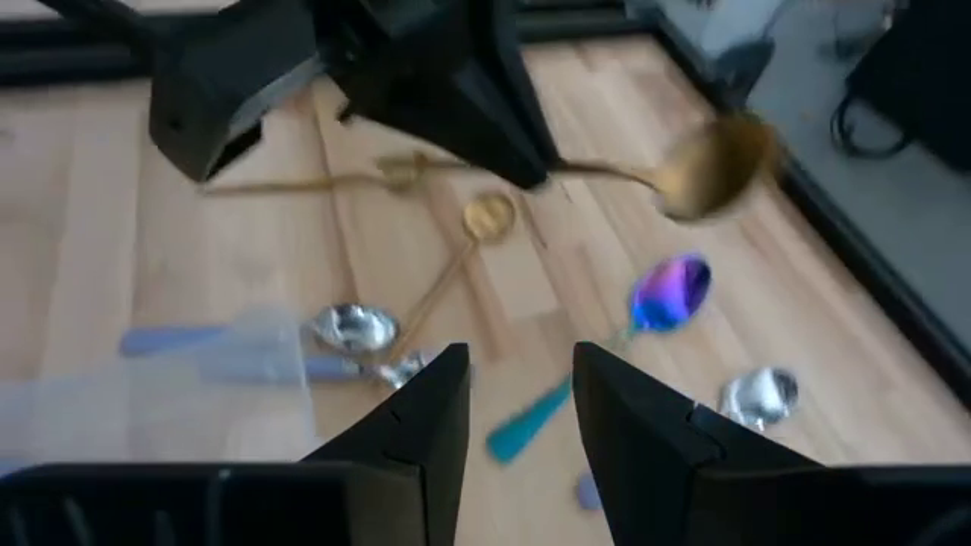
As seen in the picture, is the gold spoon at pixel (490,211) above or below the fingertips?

above

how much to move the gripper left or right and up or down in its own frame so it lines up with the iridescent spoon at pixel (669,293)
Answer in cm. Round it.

12 centimetres to the right; 7 centimetres down

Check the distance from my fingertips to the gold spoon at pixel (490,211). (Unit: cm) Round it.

29 centimetres

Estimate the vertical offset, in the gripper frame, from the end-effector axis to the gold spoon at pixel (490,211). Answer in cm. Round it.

3 centimetres down

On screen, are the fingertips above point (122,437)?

yes

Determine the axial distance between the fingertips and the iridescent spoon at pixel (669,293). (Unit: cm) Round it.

22 centimetres

